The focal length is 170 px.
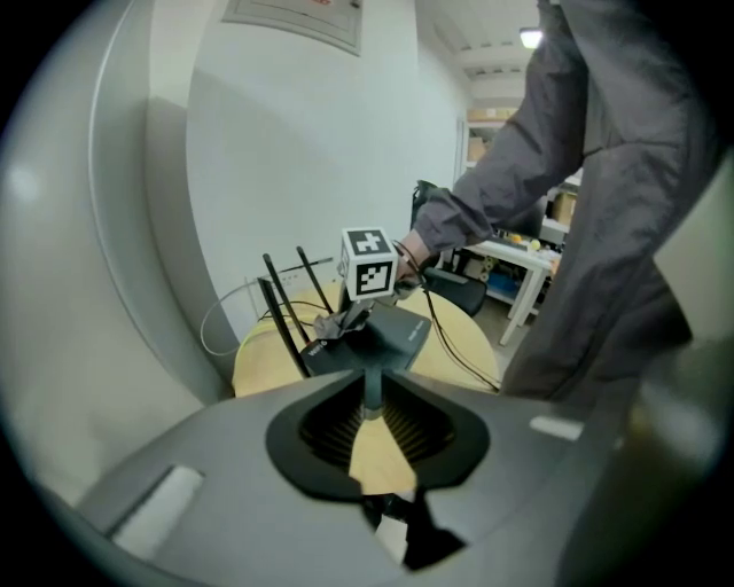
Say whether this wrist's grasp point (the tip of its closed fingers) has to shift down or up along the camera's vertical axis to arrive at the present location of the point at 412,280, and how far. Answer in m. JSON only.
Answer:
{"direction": "up", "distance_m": 0.074}

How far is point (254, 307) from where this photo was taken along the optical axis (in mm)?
500

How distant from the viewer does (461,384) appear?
282mm

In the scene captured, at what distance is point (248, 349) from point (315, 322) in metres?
0.185

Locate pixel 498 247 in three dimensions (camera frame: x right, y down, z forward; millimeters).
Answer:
(959, -338, 1100)

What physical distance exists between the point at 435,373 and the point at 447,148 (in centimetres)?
187.3

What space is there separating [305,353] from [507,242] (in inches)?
63.29

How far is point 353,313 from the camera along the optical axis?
0.309 m

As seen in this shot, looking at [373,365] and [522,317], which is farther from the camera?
[522,317]

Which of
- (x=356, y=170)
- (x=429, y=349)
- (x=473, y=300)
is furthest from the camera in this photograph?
(x=473, y=300)

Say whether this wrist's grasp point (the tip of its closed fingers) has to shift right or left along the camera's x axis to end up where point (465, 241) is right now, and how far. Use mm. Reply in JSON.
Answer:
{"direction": "right", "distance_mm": 149}

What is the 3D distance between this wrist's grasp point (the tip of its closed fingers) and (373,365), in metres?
0.183

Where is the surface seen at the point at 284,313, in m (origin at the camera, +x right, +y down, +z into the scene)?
(-0.246, 0.062, 0.471)

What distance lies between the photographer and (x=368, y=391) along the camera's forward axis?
23.8 cm

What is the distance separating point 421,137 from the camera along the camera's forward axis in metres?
0.850

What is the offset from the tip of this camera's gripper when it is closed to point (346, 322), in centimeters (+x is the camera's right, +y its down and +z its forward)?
(-5.2, 0.5, 21.8)

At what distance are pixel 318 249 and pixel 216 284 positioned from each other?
346mm

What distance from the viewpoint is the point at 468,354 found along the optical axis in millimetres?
337

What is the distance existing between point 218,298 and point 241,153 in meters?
0.410

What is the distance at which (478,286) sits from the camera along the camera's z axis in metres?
1.169

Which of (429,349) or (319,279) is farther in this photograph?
(319,279)

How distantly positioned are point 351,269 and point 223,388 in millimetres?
938

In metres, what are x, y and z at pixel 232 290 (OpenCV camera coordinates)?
(-0.409, -0.005, 0.437)

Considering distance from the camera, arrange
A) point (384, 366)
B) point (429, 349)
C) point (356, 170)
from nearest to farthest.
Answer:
point (384, 366) < point (429, 349) < point (356, 170)

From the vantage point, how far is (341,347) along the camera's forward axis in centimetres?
31.1

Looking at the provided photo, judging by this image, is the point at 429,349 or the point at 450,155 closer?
the point at 429,349

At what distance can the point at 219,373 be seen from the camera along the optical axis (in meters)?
0.596
